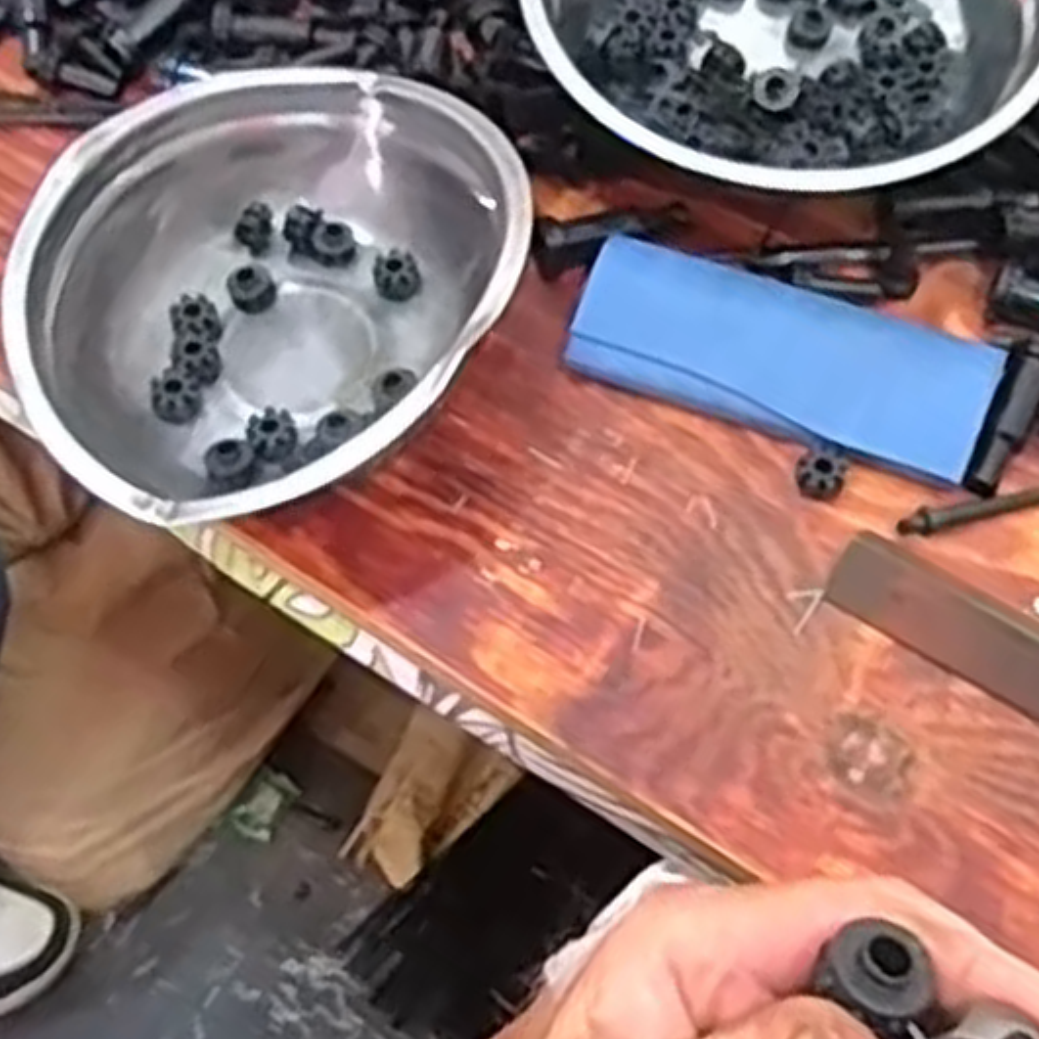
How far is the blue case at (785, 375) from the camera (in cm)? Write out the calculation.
Endpoints: (578, 297), (989, 423)
Physical span ≈ 16.7 cm
Span in pixels = √((989 − 578)² + (423 − 297)²) = 430 px
Focal length ≈ 1460 px
Depth = focal length × physical span / span in pixels = 1460 × 16.7 / 430 = 56.7 cm
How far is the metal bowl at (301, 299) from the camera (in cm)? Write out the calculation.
Endpoints: (1, 277), (521, 277)
Physical span ≈ 20.3 cm
Span in pixels = 521 − 1 = 520 px
Depth = focal length × physical span / span in pixels = 1460 × 20.3 / 520 = 57.0 cm
